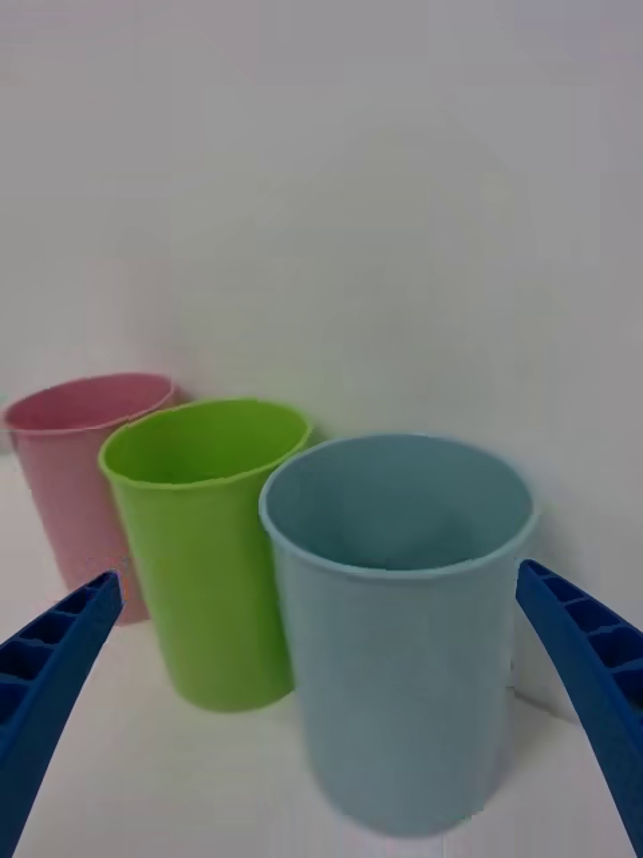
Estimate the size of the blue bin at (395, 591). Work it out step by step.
True span ≈ 25.7 cm
Edge pixels: (383, 436), (461, 820)
Span in the image = √((461 - 383)² + (820 - 436)²) = 392 px
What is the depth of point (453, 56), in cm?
29.5
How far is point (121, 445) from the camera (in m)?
0.434
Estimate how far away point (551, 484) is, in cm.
35.2
